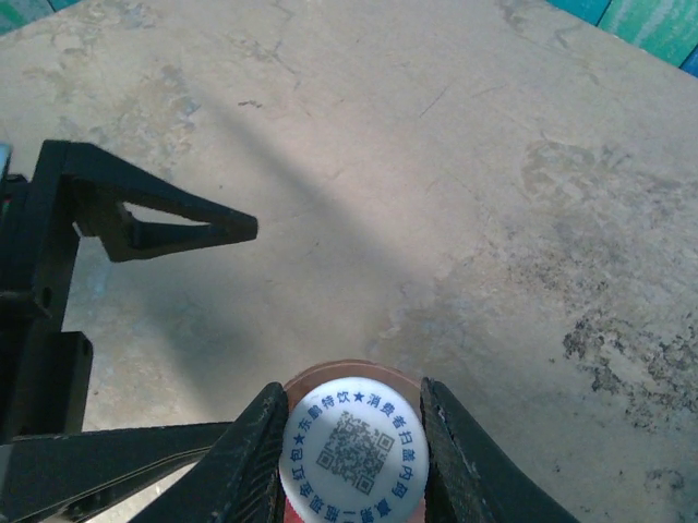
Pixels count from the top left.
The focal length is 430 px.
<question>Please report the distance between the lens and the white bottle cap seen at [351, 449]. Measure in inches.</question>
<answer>3.2</answer>
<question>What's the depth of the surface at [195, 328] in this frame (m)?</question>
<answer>0.287</answer>
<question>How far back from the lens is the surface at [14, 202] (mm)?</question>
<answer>151</answer>
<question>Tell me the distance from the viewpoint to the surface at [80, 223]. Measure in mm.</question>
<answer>170</answer>
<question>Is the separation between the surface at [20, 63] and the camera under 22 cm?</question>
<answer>No.</answer>
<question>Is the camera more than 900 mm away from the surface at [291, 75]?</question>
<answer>No.</answer>
